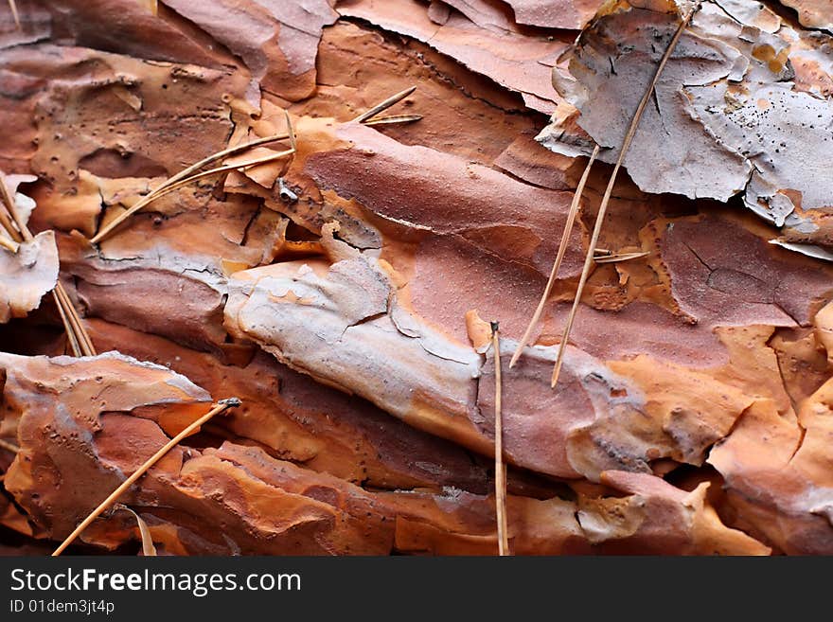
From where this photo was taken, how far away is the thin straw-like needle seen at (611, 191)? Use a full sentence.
From where the picture was taken, the thin straw-like needle seen at (611, 191) is about 186 millimetres away.

